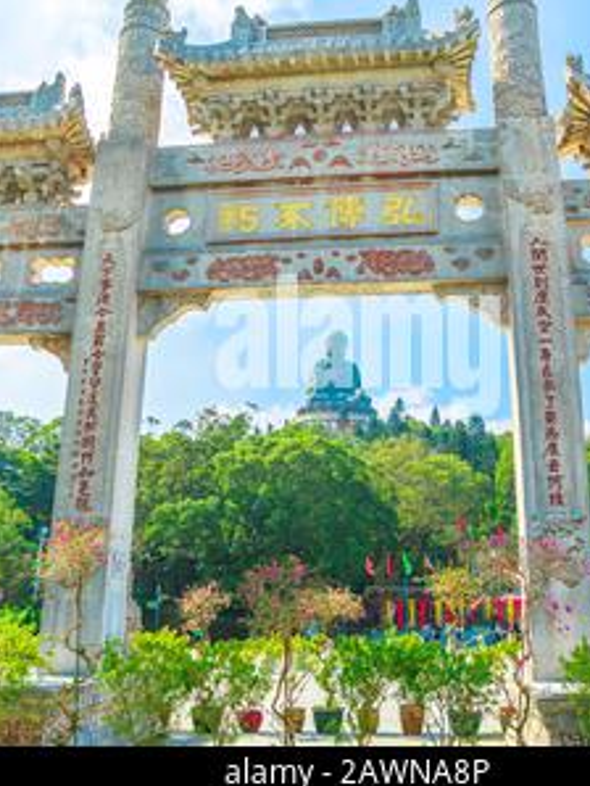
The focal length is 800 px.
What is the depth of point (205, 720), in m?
6.820
